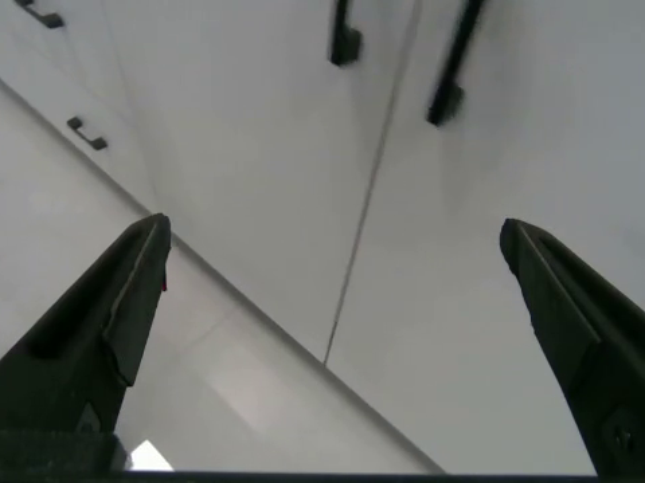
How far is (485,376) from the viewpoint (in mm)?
437

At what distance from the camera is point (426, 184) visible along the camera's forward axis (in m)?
0.343

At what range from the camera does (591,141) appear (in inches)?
9.69

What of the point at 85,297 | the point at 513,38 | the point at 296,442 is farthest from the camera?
the point at 296,442

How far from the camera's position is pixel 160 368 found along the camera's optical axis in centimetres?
77.6

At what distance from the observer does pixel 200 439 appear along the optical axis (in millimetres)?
712

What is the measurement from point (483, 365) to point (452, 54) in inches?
11.88

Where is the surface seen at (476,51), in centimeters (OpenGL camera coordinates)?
(8.9, 11.1, -25.8)

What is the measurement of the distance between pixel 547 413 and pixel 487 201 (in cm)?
22.3

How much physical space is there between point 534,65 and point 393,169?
0.445 feet

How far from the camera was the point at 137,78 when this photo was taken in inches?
22.31

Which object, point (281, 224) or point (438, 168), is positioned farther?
point (281, 224)

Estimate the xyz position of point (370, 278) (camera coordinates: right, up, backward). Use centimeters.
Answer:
(5.0, -3.9, -47.5)

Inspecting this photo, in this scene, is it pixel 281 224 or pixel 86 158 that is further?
pixel 86 158

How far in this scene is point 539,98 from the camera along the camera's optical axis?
9.89 inches

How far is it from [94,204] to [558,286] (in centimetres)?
105.4

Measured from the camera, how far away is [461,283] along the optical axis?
0.384m

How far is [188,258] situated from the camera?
3.014 feet

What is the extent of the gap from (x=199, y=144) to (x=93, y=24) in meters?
0.224

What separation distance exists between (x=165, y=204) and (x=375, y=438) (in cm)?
54.0

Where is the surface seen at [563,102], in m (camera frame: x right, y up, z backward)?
(0.132, 0.076, -0.244)

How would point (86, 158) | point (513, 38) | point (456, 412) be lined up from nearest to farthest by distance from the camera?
point (513, 38) < point (456, 412) < point (86, 158)

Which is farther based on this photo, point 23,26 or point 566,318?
point 23,26
